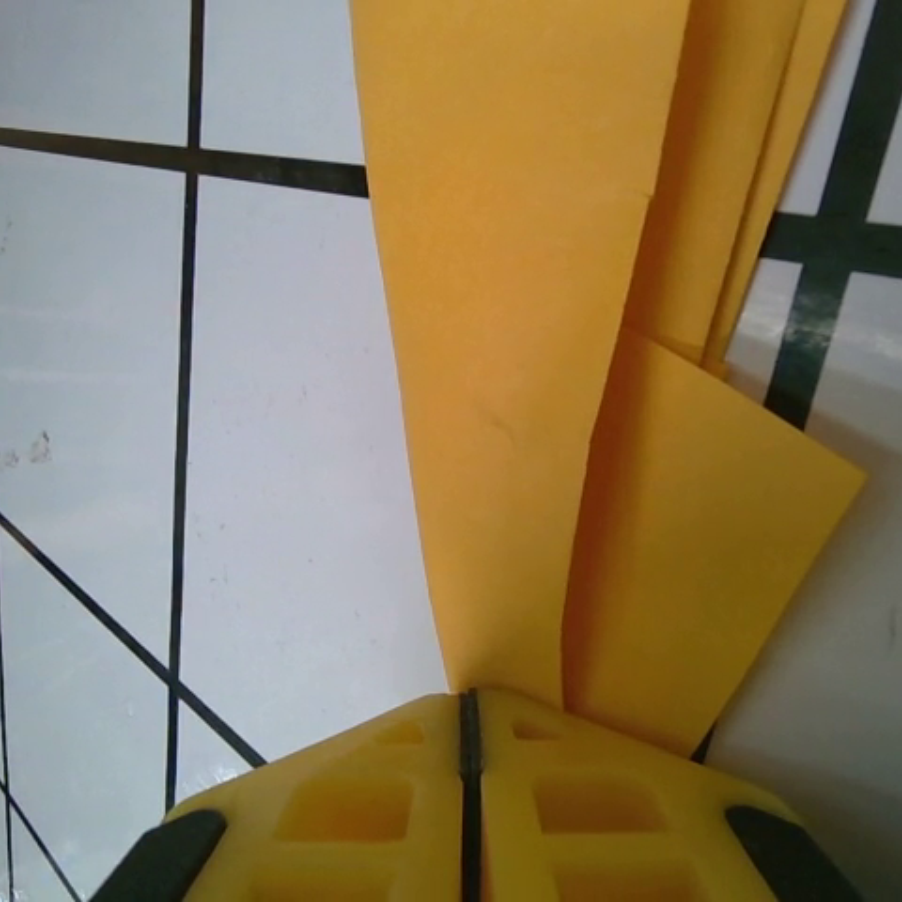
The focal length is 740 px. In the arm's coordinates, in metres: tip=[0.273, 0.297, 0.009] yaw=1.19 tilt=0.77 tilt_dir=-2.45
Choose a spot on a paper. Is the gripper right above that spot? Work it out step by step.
Paper: at (715, 502)
Spot straight below the gripper: (489, 724)
Gap right in the image ≈ 0.030 m
Gap up in the image ≈ 0.033 m
Image right, in the arm's axes = (cos(yaw), sin(yaw)) = (cos(1.19), sin(1.19)) = (0.372, 0.928)
Image up, in the arm's axes = (-sin(yaw), cos(yaw)) = (-0.928, 0.372)
Move = gap right · image right + gap up · image up = 0.030 · (0.372, 0.928) + 0.033 · (-0.928, 0.372) = (-0.019, 0.040) m
Target = tip + move = (0.273, 0.297) + (-0.019, 0.040) = (0.254, 0.337) m
Distance to move = √((-0.019)² + 0.040²) = 0.044 m
Lined up (within 0.02 m)? 0.044 ≥ 0.02, so no
